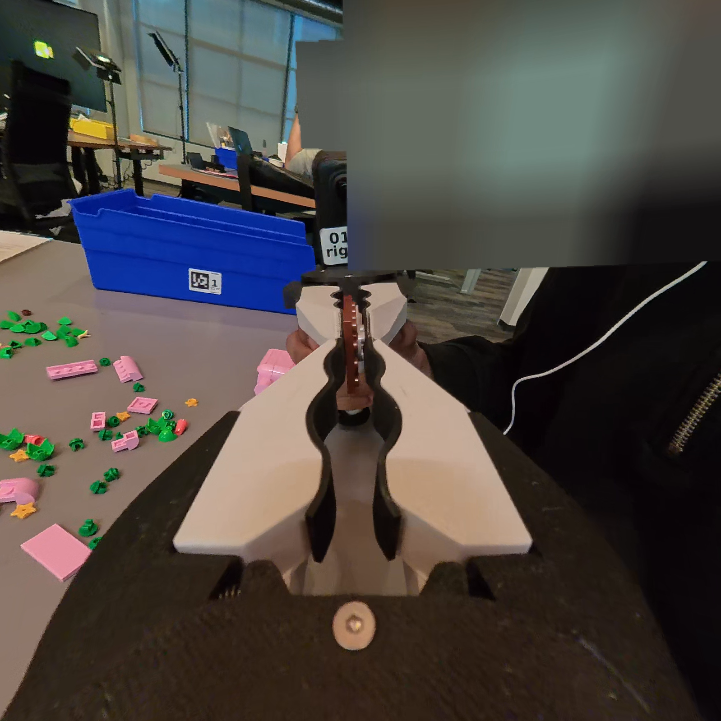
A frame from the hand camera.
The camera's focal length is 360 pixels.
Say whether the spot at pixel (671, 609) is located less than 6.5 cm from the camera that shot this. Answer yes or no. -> No
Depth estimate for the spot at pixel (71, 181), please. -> The distance between the lens and the spot at pixel (71, 181) is 206.5 cm.
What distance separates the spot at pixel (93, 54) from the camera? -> The spot at pixel (93, 54) sits 293.0 cm from the camera.
